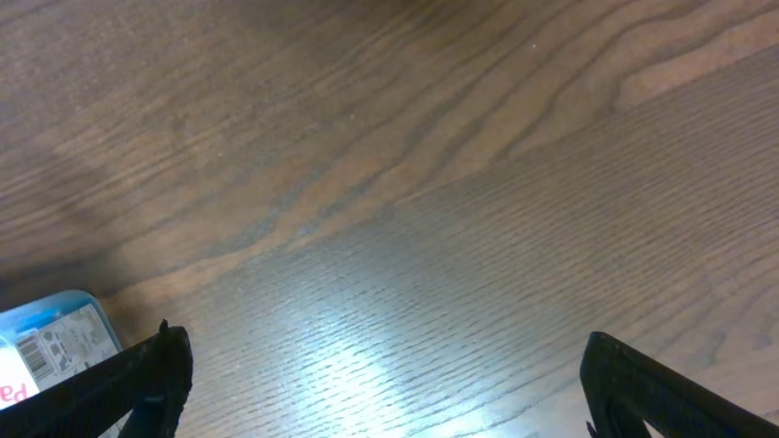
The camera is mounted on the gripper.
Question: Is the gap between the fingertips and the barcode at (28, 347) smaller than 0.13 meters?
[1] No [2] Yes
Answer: [1]

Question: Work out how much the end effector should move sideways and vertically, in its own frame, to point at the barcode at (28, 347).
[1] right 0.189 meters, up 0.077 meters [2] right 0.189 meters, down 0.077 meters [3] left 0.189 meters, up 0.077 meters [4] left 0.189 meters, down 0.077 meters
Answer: [4]

